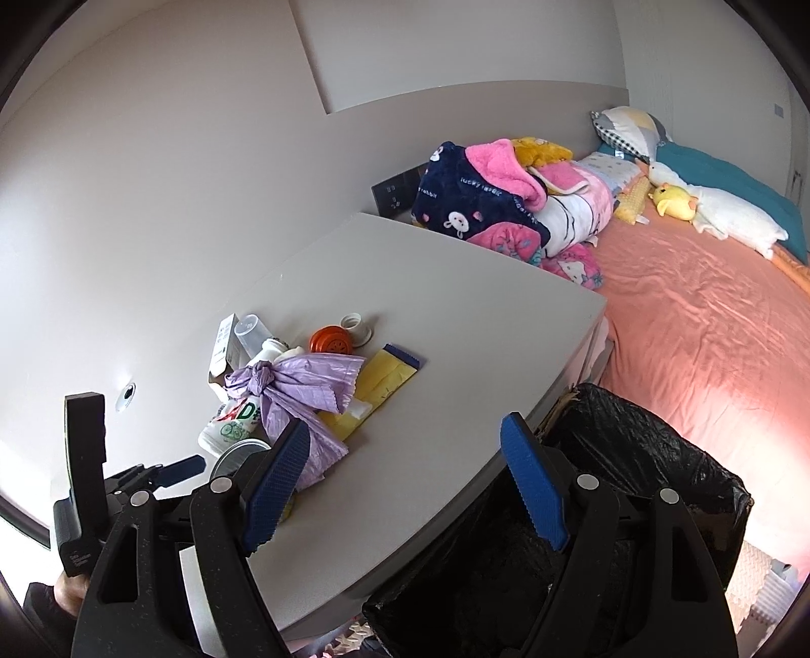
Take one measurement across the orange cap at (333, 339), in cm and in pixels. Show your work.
True span ≈ 4.0 cm
Endpoints: (310, 338), (351, 340)
Span in the image = √((351 - 310)² + (340 - 338)²) = 41 px
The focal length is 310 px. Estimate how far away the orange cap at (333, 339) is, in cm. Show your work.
Distance from the camera = focal length · true span / span in the image = 310 · 4.0 / 41 = 30.2 cm
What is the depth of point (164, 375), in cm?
38.8
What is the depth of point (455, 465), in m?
0.221
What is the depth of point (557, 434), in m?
0.375
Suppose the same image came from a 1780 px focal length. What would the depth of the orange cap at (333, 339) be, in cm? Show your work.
Distance from the camera = focal length · true span / span in the image = 1780 · 4.0 / 41 = 173.7 cm
